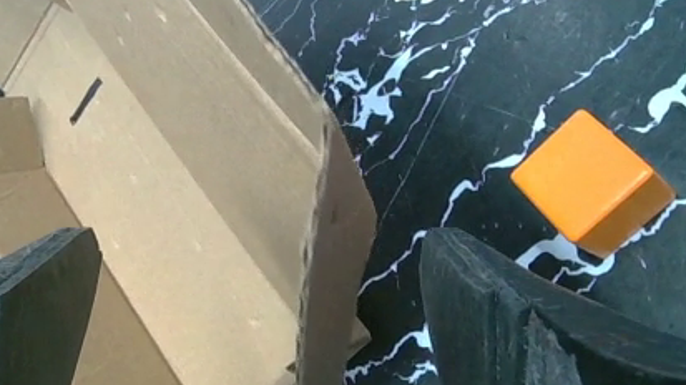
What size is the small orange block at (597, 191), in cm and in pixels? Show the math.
Physical span ~ 3.8 cm
Endpoints: (546, 139), (637, 231)
Apparent span = sqrt((637 - 546)**2 + (231 - 139)**2) = 129 px
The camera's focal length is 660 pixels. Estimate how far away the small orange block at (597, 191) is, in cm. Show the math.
Distance = focal length * physical span / apparent span = 660 * 3.8 / 129 = 19.4 cm
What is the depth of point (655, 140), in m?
0.198
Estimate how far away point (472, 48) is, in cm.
25.1
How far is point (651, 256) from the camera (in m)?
0.191
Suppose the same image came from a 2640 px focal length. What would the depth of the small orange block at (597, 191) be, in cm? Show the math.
Distance = focal length * physical span / apparent span = 2640 * 3.8 / 129 = 77.8 cm
